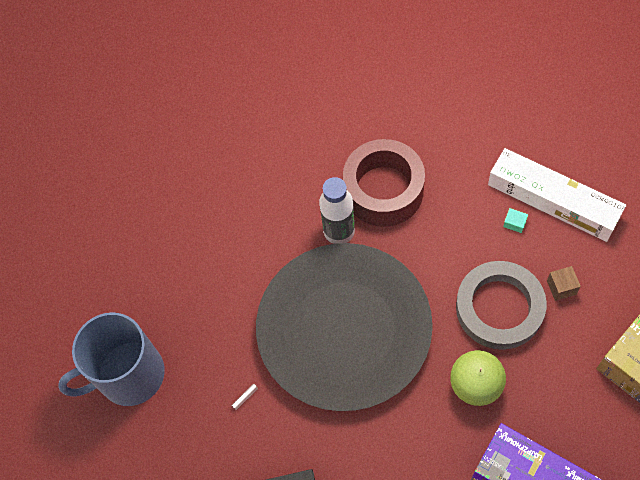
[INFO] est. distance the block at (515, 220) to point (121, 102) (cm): 61
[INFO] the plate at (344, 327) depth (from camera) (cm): 124
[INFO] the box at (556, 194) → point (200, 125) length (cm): 52
